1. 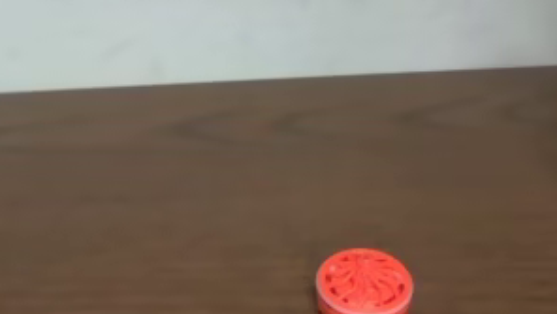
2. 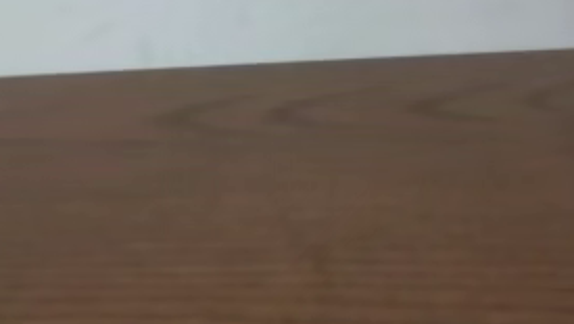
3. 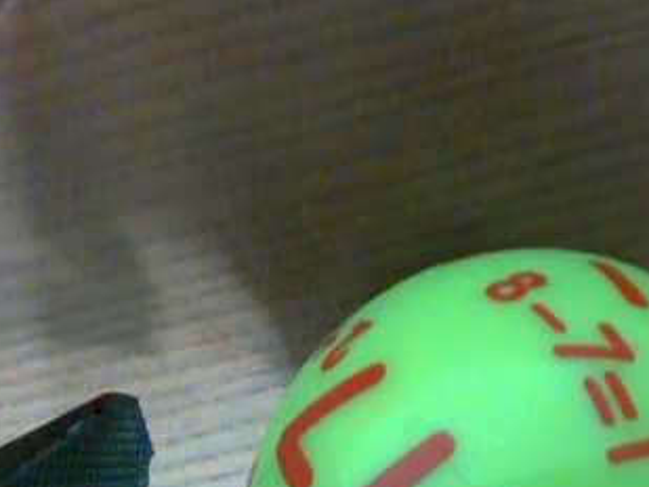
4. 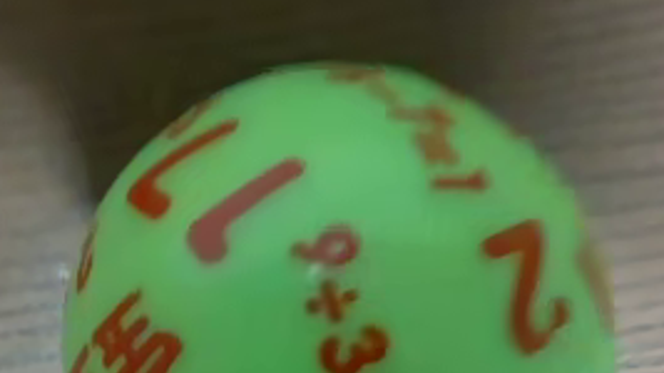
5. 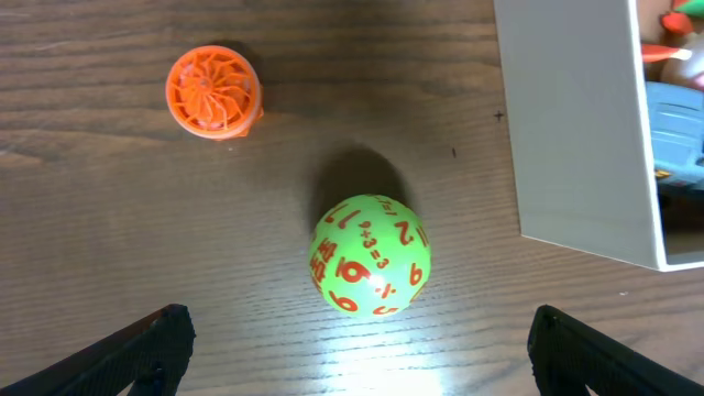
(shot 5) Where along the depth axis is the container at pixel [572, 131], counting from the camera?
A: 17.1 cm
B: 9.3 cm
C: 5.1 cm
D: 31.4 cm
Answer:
A: 17.1 cm
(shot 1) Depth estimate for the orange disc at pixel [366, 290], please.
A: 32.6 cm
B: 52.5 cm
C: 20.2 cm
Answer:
A: 32.6 cm
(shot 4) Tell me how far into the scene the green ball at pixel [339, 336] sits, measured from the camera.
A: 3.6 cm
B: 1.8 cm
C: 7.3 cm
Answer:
C: 7.3 cm
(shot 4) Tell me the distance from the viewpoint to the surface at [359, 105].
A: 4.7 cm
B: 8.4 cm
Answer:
B: 8.4 cm
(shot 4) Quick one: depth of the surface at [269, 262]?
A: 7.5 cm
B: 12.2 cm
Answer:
A: 7.5 cm
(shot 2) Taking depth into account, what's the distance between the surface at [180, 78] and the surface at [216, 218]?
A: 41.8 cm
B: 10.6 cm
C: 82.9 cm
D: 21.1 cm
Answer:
D: 21.1 cm
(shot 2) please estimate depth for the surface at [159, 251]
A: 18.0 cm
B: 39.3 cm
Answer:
B: 39.3 cm
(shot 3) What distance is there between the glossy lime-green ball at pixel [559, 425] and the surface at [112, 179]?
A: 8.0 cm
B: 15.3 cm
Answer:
A: 8.0 cm
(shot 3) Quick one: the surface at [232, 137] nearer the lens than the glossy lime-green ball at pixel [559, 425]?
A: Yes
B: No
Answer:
B: No
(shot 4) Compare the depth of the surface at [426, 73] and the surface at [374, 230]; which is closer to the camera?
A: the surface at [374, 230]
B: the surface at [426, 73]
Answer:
A: the surface at [374, 230]
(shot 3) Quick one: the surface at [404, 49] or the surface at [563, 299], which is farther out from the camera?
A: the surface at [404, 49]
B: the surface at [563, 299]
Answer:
A: the surface at [404, 49]
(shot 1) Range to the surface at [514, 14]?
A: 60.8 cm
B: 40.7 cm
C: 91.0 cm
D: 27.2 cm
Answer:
A: 60.8 cm
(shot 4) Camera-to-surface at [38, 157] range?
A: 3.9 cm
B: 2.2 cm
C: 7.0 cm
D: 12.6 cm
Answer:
D: 12.6 cm
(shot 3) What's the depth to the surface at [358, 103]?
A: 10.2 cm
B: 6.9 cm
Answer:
A: 10.2 cm
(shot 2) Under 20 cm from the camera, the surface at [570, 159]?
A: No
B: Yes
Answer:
A: No
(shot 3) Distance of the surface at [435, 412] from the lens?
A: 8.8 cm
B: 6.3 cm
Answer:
B: 6.3 cm
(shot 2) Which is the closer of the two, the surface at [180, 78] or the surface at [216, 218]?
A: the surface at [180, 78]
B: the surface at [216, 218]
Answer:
B: the surface at [216, 218]
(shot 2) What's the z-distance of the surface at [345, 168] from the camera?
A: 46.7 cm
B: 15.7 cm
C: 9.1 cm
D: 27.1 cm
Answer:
A: 46.7 cm
